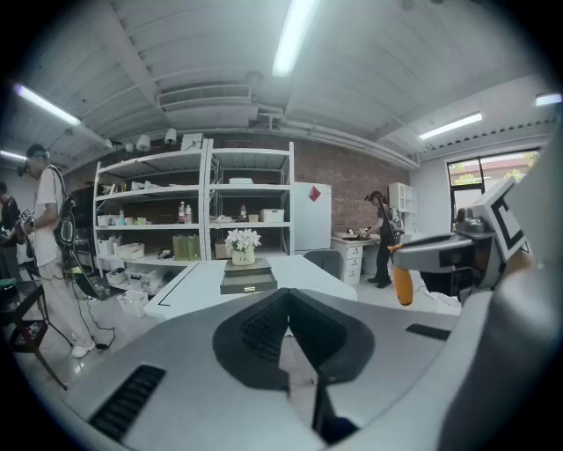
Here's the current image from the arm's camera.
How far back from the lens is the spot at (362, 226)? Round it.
Approximately 2.54m.
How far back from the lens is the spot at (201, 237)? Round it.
Approximately 1.30m.
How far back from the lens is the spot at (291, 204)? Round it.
Approximately 1.49m.
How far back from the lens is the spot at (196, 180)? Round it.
Approximately 1.79m.
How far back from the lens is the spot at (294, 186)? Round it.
Approximately 1.49m.
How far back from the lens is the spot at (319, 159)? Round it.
Approximately 2.27m.
